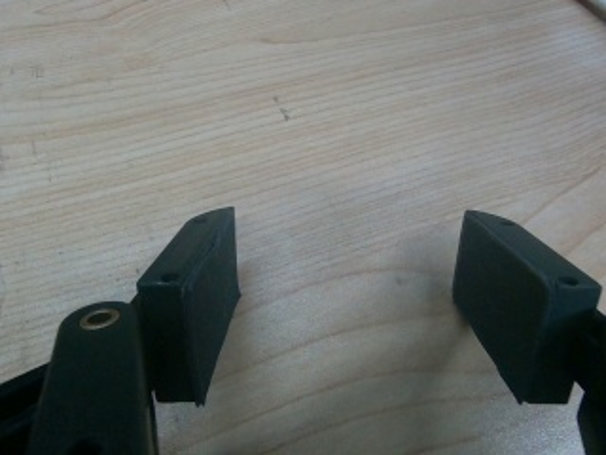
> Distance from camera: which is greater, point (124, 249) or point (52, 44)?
Point (52, 44).
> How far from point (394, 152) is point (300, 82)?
Roughly 0.043 m.
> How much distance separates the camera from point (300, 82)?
Roughly 0.145 m.
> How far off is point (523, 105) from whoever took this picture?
Roughly 0.139 m.
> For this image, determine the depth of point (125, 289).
Roughly 0.108 m.
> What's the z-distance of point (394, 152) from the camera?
Roughly 0.130 m.
